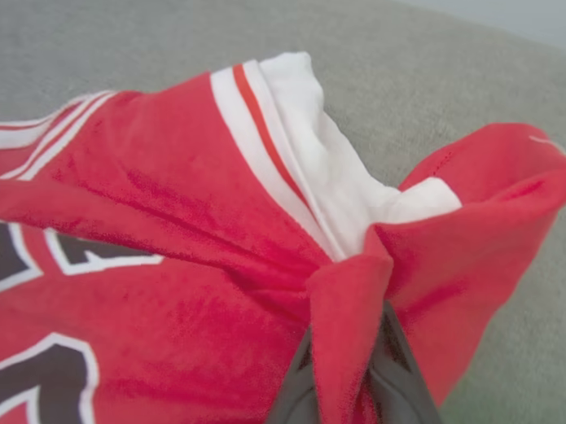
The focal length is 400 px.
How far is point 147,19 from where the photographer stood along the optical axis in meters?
0.33

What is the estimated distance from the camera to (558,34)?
0.39 metres

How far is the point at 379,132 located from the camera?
211 mm

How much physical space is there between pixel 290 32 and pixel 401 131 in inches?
4.80

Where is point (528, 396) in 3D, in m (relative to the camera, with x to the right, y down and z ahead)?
(0.086, 0.064, 0.122)

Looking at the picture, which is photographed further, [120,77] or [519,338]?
[120,77]

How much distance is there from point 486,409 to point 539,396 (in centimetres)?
2.0

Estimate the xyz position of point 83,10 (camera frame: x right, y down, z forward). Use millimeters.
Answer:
(-150, -152, 355)

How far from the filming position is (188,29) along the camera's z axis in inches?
12.12

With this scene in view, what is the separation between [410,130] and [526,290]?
0.333 ft

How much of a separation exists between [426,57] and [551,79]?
7.4 cm

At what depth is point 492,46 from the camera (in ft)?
0.82

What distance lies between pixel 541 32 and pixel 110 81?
405mm

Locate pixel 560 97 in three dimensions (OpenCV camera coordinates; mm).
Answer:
(153, -65, 210)

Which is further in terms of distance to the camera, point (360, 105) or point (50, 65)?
point (50, 65)

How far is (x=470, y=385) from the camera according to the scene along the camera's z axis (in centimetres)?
12.9

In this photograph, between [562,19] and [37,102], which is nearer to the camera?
[37,102]

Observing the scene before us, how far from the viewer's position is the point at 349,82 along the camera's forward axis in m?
0.24

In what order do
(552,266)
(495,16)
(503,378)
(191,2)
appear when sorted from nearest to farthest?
(503,378), (552,266), (191,2), (495,16)

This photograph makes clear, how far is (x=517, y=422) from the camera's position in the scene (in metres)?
0.12

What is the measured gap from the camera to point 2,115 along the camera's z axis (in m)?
0.28

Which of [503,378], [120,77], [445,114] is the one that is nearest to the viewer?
[503,378]

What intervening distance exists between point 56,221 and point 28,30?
0.24 meters
